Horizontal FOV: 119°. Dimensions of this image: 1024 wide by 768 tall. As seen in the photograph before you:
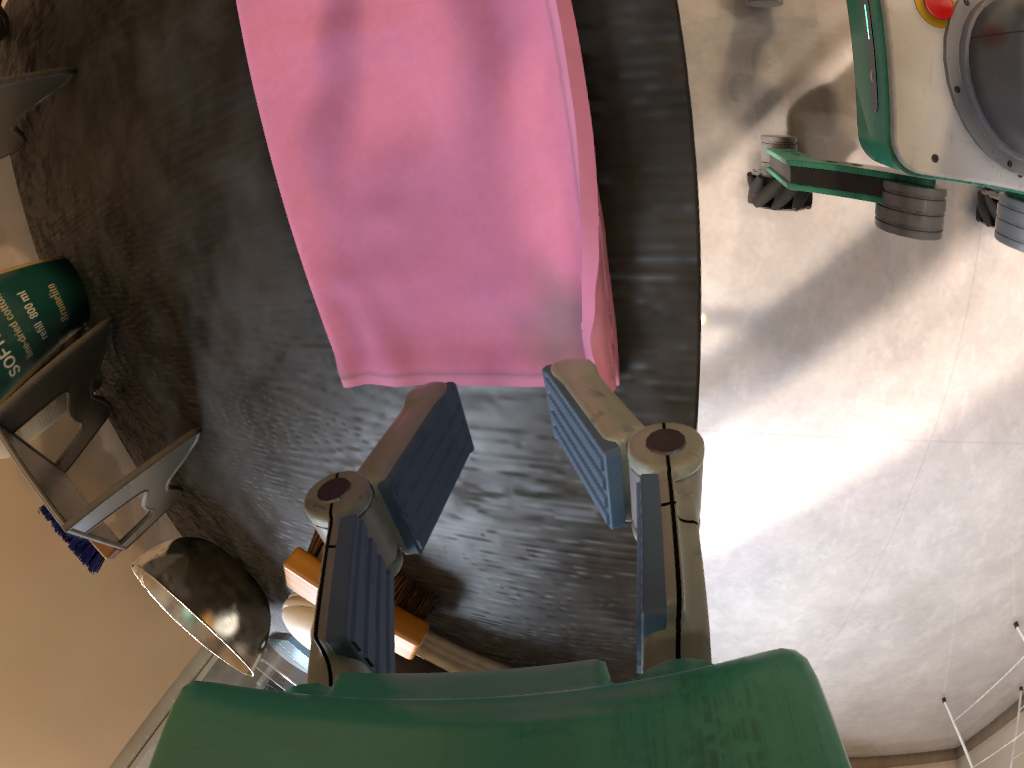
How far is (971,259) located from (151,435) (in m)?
1.25

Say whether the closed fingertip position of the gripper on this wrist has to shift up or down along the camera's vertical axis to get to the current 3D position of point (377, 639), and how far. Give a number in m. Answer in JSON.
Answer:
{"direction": "down", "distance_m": 0.034}

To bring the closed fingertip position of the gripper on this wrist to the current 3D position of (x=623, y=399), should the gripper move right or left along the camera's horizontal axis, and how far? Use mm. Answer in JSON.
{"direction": "right", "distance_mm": 46}

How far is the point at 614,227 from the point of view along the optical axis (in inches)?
6.22

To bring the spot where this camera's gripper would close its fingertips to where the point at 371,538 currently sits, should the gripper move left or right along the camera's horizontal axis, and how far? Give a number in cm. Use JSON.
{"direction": "left", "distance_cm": 2.7}

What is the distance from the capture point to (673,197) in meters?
0.14

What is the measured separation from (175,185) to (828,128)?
2.871 ft

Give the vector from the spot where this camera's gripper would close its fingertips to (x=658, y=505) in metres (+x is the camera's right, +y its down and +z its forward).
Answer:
(0.026, 0.009, -0.050)

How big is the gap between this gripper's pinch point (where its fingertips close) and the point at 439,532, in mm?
183

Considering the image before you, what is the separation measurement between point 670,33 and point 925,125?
400 millimetres

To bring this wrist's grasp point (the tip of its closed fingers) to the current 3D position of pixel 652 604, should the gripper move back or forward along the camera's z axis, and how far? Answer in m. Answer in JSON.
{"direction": "back", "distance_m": 0.066}

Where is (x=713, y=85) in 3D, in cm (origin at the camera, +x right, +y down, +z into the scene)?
(33.0, -49.0, 65.9)

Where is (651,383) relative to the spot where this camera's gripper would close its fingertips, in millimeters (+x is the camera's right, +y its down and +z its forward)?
(55, -11, 58)

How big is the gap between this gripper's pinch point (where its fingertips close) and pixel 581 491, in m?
0.11

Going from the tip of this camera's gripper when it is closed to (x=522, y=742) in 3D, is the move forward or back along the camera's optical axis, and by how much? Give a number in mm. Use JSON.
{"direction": "back", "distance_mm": 92}

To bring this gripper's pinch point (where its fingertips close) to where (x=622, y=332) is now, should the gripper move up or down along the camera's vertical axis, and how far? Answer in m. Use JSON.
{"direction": "up", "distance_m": 0.030}

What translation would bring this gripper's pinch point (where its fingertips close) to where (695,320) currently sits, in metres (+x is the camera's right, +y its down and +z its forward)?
(0.066, -0.034, 0.038)

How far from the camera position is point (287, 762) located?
34 mm

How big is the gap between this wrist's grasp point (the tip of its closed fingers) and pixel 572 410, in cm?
2.4

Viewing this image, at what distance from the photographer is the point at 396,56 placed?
14.1 centimetres
